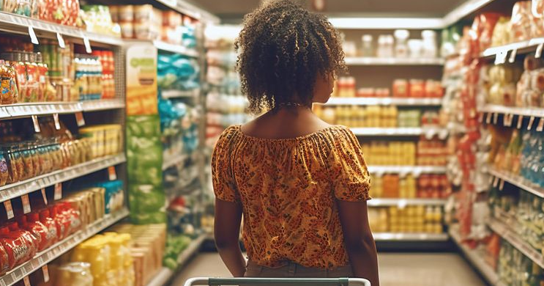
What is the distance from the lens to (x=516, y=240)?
15.2 feet

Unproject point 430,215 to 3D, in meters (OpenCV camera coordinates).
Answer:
(1.67, 0.77, 7.04)

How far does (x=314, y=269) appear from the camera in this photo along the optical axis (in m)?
2.12

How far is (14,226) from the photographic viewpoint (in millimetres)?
3259

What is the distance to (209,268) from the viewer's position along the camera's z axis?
20.4 feet

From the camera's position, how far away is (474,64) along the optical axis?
5569 millimetres

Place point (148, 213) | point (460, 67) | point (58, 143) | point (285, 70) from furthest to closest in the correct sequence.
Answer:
point (460, 67)
point (148, 213)
point (58, 143)
point (285, 70)

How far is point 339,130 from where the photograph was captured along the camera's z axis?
212cm

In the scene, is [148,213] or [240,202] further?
[148,213]

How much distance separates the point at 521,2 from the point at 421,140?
2.83 m

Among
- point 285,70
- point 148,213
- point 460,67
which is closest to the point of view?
point 285,70

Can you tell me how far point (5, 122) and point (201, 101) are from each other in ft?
11.1

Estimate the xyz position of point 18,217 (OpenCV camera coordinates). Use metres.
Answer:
(-1.30, 0.38, 3.42)

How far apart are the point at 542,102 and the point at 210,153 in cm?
378

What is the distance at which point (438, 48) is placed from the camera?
7308mm

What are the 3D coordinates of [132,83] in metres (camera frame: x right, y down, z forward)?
(-1.01, -0.42, 4.81)

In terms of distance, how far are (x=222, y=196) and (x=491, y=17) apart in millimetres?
3892

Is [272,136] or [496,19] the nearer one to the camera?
[272,136]

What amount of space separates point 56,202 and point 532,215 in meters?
3.00

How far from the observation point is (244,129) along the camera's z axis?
2182 millimetres

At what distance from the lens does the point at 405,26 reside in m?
7.07

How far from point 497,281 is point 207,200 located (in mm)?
3157
